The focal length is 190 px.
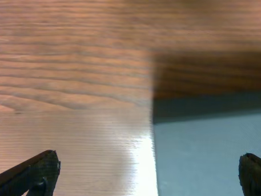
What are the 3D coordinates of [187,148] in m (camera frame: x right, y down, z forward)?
(0.049, 0.043, 0.152)

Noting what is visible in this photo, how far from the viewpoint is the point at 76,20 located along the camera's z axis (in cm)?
22.4

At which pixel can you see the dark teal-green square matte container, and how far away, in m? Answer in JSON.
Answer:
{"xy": [206, 148], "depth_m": 0.150}

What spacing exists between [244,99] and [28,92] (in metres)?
0.258

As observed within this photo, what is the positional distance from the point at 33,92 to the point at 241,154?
0.811ft

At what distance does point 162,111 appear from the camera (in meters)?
0.171

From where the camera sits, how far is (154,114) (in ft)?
0.541

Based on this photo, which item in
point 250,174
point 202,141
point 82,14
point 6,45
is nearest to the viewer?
point 250,174

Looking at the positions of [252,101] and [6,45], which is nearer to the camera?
[252,101]

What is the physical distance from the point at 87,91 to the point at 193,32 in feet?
0.484

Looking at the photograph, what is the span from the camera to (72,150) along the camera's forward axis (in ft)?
0.856

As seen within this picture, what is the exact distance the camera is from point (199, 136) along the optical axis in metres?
0.149

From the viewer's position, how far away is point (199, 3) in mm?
201

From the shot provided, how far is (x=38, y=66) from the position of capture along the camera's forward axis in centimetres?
24.2

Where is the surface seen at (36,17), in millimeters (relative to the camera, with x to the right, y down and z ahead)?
(-111, -95, 230)

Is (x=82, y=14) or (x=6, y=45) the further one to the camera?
(x=6, y=45)

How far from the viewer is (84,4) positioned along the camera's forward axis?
0.719 ft
